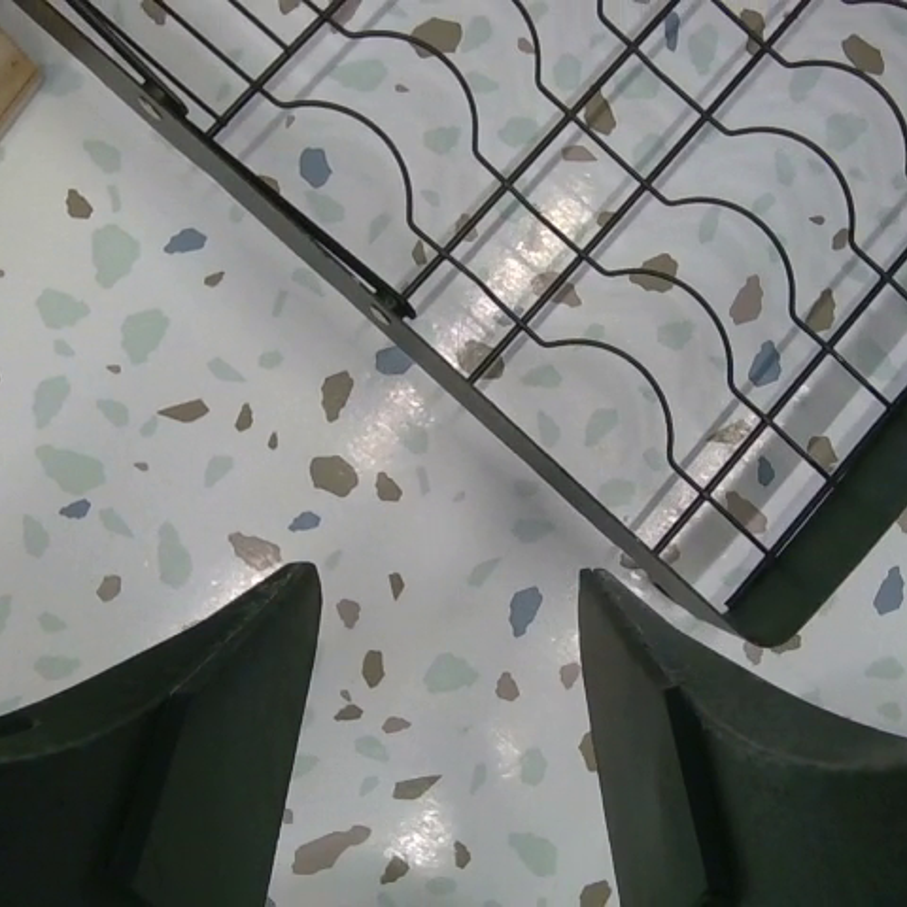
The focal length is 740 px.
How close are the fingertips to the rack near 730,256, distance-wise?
about 21 cm
